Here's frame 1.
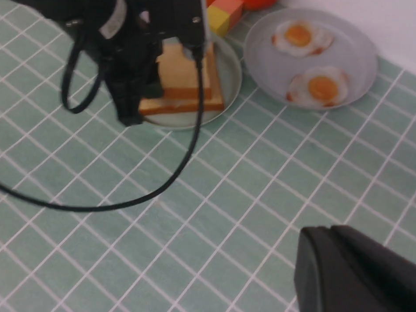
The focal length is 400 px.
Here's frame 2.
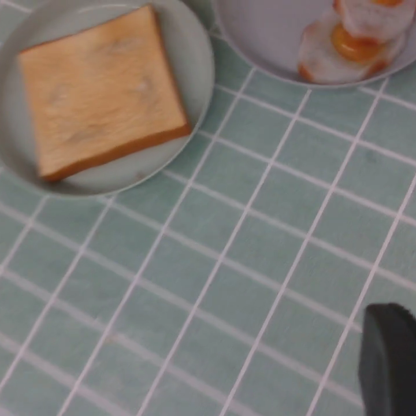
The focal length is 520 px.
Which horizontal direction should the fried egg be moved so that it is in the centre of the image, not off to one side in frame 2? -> Left
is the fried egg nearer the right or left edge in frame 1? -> Right
